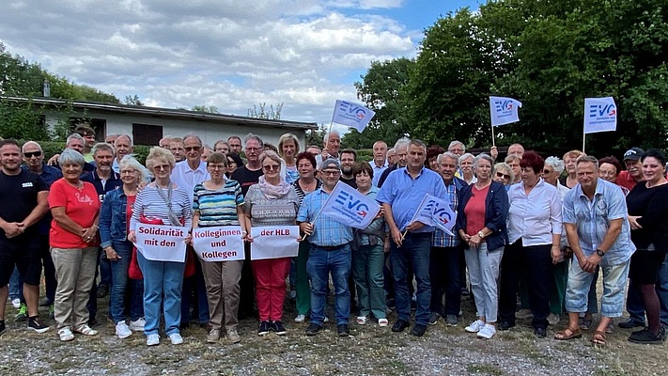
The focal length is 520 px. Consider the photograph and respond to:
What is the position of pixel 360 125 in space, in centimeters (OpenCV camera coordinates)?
(51, -120, 991)

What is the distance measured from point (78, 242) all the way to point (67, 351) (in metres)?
1.12

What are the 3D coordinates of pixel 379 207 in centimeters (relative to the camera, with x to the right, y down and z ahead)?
(51, 22, 582)

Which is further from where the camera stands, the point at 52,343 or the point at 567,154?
the point at 567,154

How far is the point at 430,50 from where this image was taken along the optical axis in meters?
29.4

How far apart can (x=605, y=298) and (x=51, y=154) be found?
625 inches

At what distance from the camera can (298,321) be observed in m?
6.35

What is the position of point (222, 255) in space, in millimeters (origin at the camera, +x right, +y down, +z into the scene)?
(-1198, 720, 5520)

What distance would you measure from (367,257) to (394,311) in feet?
3.45

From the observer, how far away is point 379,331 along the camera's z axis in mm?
5984

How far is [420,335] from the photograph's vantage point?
5820mm

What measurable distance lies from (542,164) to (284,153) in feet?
10.4

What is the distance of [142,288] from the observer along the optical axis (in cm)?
589

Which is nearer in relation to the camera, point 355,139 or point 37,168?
point 37,168

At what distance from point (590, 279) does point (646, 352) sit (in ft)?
2.93

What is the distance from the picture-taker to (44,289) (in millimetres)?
7574

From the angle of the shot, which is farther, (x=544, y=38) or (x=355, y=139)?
(x=355, y=139)

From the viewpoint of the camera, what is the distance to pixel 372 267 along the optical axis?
20.4 ft

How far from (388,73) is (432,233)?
63.0m

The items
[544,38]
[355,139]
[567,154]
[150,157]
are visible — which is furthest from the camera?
[355,139]

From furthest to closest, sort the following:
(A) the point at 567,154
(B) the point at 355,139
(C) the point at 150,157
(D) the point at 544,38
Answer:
(B) the point at 355,139 → (D) the point at 544,38 → (A) the point at 567,154 → (C) the point at 150,157

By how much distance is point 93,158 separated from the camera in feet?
22.0

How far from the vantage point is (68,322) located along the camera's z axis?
18.9ft
